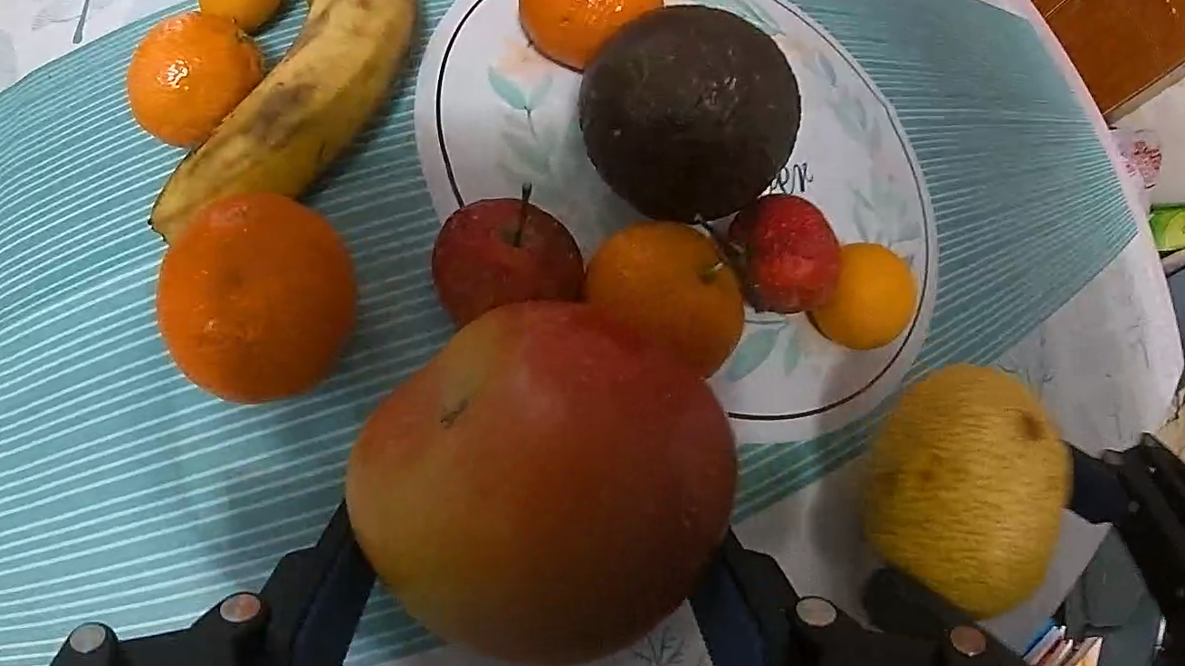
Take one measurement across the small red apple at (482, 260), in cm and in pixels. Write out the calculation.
Actual span ≈ 3.5 cm
Edges: (431, 272), (575, 240)
Apparent span = √((575 - 431)² + (272 - 240)²) = 148 px
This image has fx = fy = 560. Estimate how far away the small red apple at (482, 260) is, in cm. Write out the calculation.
Distance from the camera = focal length · actual span / apparent span = 560 · 3.5 / 148 = 13.2 cm
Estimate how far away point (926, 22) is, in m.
0.241
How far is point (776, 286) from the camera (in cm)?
13.5
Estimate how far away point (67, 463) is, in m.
0.120
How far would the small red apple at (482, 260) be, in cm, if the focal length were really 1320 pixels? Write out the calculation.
Distance from the camera = focal length · actual span / apparent span = 1320 · 3.5 / 148 = 31.2 cm
